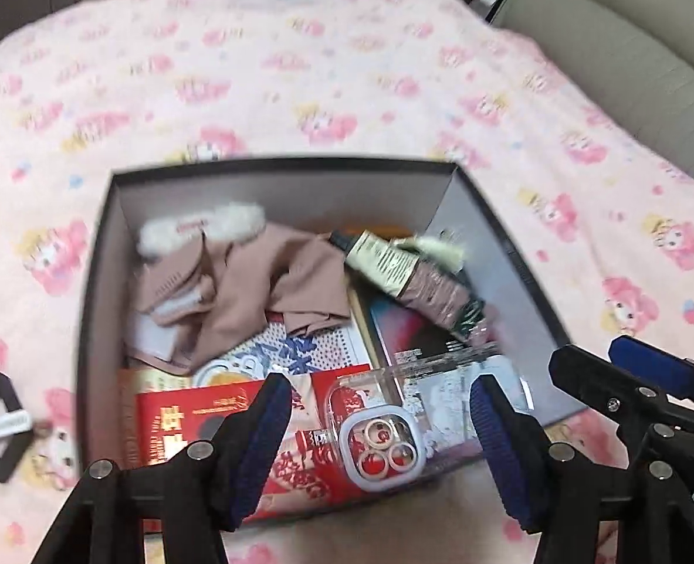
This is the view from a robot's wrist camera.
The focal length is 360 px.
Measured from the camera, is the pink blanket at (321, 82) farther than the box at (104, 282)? Yes
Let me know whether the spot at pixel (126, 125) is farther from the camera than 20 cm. Yes
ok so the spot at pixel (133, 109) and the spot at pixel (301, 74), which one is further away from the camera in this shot spot at pixel (301, 74)
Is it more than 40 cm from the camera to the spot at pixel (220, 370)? No
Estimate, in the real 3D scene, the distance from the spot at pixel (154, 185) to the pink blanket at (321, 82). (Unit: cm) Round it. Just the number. 38
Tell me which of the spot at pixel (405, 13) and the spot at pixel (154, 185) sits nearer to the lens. spot at pixel (154, 185)
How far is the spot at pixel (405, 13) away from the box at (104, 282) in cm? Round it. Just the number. 94
